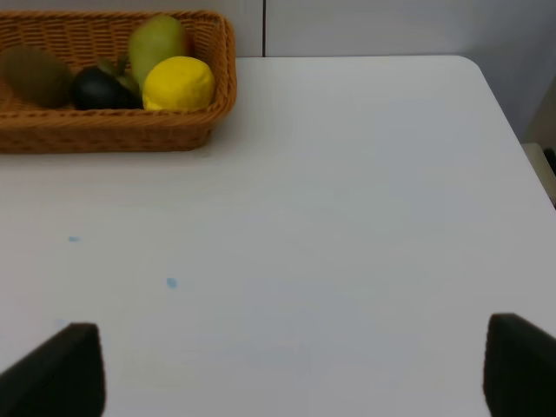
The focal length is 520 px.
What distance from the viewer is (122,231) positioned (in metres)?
0.470

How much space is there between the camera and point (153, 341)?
0.398 m

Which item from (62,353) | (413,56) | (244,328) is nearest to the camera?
(62,353)

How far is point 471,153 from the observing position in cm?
55.7

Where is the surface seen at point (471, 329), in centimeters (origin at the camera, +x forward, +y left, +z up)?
(41.3, -15.1, -9.2)

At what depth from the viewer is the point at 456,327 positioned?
413 mm

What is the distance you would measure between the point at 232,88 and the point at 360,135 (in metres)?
0.152

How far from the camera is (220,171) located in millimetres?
527

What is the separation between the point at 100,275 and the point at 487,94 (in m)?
0.483

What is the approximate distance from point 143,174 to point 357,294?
0.795 feet

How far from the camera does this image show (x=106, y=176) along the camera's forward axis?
51.7 centimetres

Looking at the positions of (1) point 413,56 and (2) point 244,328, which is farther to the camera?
(1) point 413,56

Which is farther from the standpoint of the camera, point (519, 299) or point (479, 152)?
point (479, 152)

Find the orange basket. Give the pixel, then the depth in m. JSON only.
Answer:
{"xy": [105, 130], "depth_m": 0.495}

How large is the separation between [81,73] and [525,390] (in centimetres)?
50.9

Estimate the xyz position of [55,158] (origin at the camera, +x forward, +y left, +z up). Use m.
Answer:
(0.533, 0.225, 0.054)

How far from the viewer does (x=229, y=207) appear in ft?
1.621

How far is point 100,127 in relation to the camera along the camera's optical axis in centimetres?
47.6
